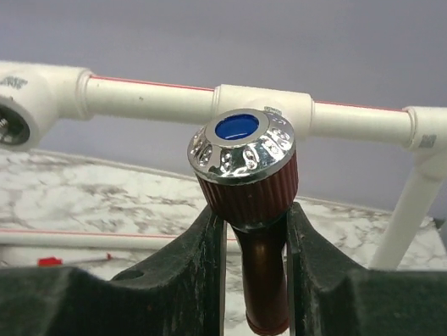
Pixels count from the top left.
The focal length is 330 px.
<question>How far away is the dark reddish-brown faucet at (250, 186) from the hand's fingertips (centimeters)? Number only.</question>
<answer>4.2</answer>
